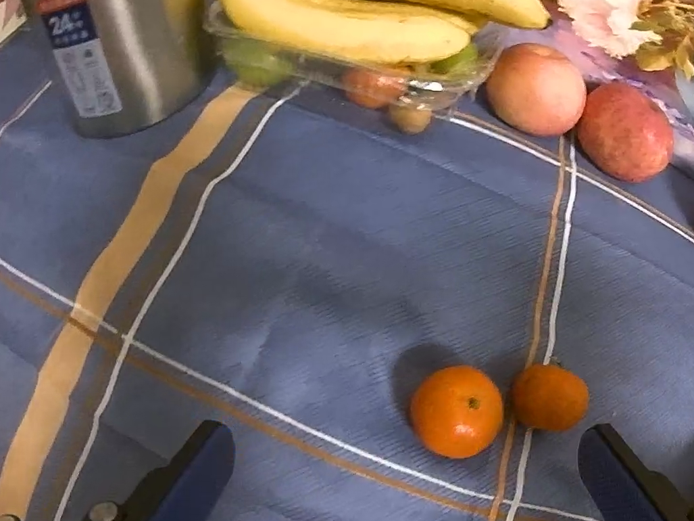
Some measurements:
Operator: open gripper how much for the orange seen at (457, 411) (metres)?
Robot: 0.039
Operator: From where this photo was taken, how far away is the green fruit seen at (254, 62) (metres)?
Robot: 0.217
